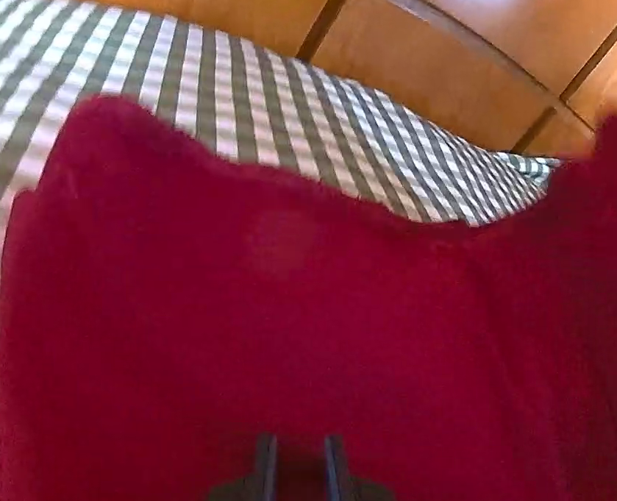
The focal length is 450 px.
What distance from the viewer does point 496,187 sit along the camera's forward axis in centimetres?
53.9

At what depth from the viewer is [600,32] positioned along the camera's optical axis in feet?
1.767

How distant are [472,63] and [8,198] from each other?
0.599 m

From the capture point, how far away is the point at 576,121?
2.179ft

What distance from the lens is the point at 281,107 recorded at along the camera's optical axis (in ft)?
1.281

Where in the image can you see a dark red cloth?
[301,301]

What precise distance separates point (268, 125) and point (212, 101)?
4.9 centimetres

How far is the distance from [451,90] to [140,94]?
18.17 inches

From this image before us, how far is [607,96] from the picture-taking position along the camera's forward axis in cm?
62.6

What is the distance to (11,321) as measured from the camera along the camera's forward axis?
129mm

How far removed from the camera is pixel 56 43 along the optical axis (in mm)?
314

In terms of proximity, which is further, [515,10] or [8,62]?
[515,10]

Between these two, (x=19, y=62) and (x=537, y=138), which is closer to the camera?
(x=19, y=62)

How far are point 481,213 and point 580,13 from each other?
0.399 metres

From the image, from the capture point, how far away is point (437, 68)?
1.931 feet

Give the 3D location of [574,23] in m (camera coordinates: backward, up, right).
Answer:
(-0.532, 0.362, 0.389)

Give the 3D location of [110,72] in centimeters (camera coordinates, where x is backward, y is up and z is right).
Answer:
(-31.7, 14.8, -15.3)

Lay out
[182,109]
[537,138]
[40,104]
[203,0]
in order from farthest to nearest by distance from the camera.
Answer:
[537,138]
[203,0]
[182,109]
[40,104]
